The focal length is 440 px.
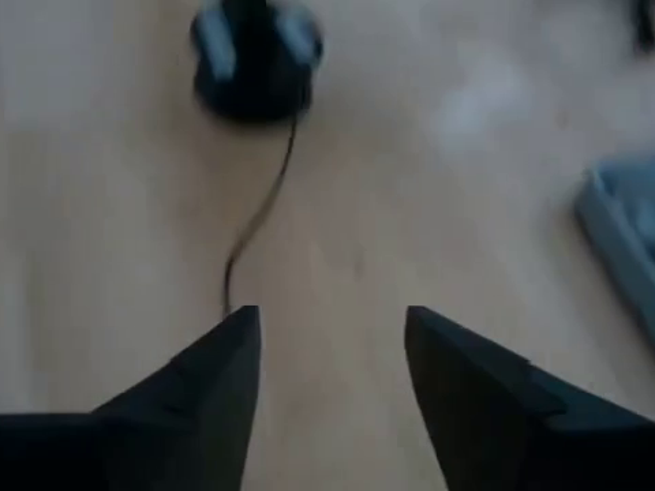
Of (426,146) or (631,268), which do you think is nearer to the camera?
(631,268)

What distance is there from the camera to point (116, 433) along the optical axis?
0.114 feet

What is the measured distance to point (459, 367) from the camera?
80mm

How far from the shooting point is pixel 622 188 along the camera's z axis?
0.799ft

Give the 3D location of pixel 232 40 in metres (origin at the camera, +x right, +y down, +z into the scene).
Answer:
(-0.048, -0.103, 0.220)

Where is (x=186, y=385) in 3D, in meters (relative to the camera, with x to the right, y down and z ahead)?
(-0.021, 0.021, 0.064)

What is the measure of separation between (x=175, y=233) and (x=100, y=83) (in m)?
0.102

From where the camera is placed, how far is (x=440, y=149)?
25.6cm

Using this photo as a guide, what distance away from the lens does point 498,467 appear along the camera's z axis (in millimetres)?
69

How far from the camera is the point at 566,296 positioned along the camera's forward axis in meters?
0.227

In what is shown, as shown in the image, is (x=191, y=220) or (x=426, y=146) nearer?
(x=191, y=220)

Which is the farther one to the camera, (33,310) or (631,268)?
(631,268)

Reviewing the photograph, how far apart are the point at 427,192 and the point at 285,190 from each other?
75 millimetres

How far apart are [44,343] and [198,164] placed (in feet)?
0.348

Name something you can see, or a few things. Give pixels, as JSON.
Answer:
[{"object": "cable", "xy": [259, 205]}]

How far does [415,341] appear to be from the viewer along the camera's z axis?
9.9cm

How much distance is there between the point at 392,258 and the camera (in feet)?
0.712

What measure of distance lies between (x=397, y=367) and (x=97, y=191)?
0.158 m
